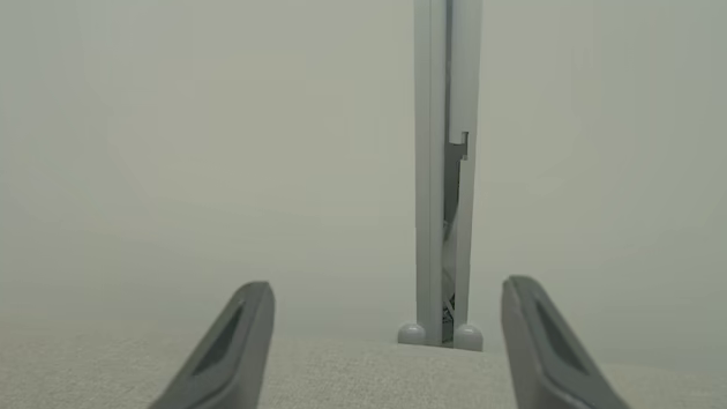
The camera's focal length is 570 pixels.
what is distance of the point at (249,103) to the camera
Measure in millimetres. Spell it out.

Seven hundred twenty-seven millimetres

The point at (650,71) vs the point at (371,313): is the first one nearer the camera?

Yes

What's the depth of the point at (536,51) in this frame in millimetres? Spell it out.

Six hundred thirty-nine millimetres

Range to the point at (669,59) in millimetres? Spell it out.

Six hundred six millimetres

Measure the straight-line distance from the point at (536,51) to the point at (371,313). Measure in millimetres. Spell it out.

Three hundred eighty-nine millimetres

